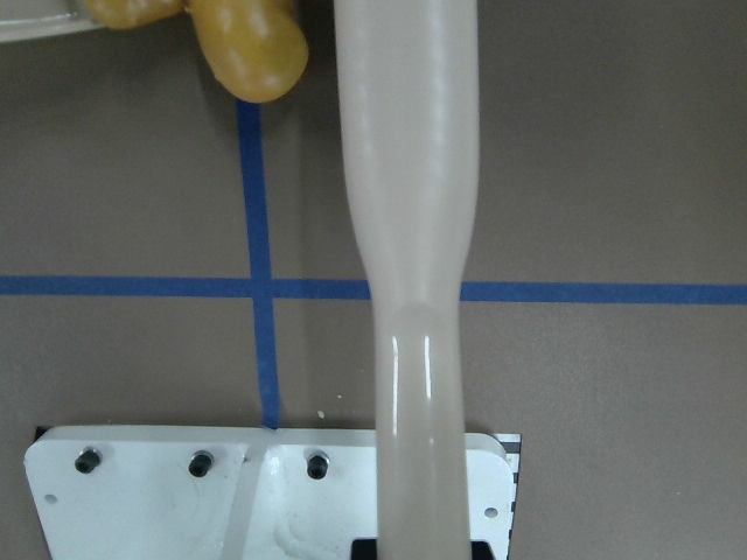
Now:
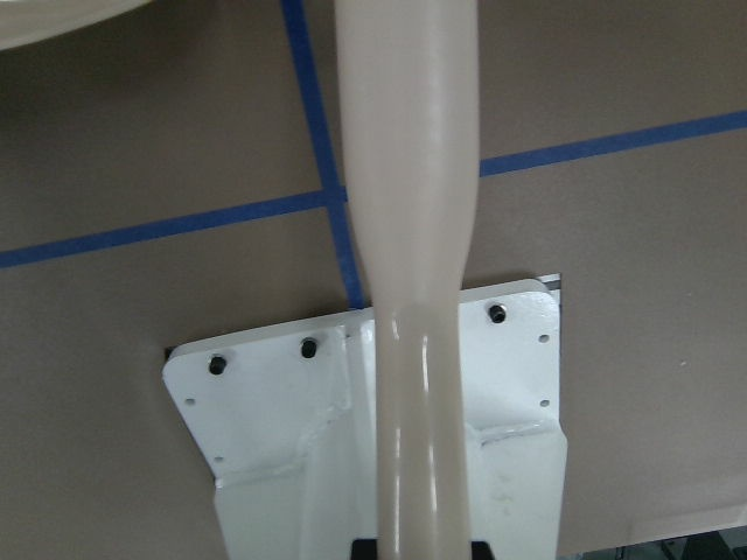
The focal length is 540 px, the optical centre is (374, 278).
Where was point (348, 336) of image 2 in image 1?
[248, 460]
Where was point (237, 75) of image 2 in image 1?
[174, 133]
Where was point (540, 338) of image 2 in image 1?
[487, 512]
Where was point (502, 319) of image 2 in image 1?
hidden
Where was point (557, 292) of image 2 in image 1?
[515, 456]
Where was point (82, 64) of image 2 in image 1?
[7, 90]
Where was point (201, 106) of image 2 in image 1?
[128, 159]
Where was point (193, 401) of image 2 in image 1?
[54, 499]
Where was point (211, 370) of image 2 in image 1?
[78, 466]
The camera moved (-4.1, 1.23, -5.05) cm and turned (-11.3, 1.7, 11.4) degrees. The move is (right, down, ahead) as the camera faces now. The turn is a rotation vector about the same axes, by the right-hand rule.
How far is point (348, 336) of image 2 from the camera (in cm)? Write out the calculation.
In image 1: (248, 460)
Lens distortion: small
Corrected for the turn = (248, 460) rotated by (11.3, -1.7, -11.4) degrees = (264, 370)
Parallax in x = 264 - 348 = -84 px
Pixels from centre = 264 - 374 = -110 px
Depth = (focal length · move right - pixels from centre · move ahead) / parallax = (540 · (-4.1) - (-110) · (-5.05)) / (-84) = (-2214 - 555.5) / (-84) = -2769.5 / (-84) = 33.0 cm
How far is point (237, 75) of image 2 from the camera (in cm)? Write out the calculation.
In image 1: (174, 133)
Lens distortion: small
Corrected for the turn = (174, 133) rotated by (11.3, -1.7, -11.4) degrees = (103, 58)
Parallax in x = 103 - 237 = -134 px
Pixels from centre = 103 - 374 = -271 px
Depth = (focal length · move right - pixels from centre · move ahead) / parallax = (540 · (-4.1) - (-271) · (-5.05)) / (-134) = (-2214 - 1368.55) / (-134) = -3582.55 / (-134) = 26.7 cm
